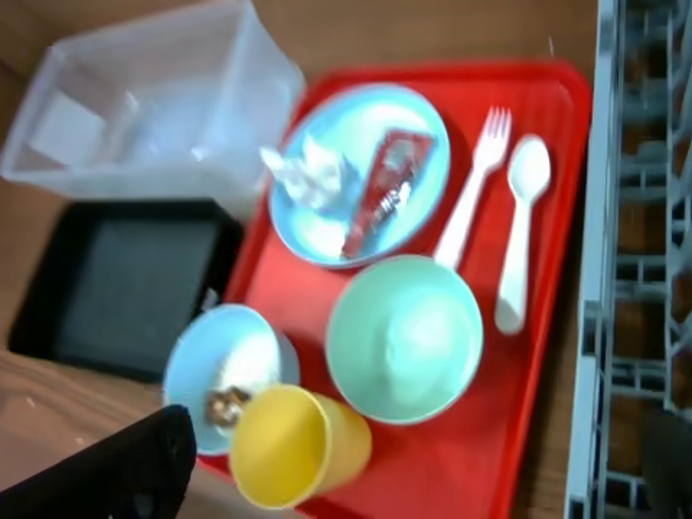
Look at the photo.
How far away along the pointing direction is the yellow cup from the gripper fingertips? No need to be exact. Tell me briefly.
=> About 18 centimeters along the axis.
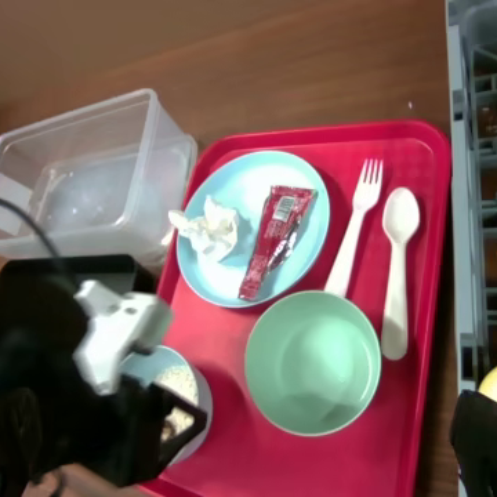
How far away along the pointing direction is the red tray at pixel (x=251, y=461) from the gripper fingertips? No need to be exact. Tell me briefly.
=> About 22 centimeters along the axis.
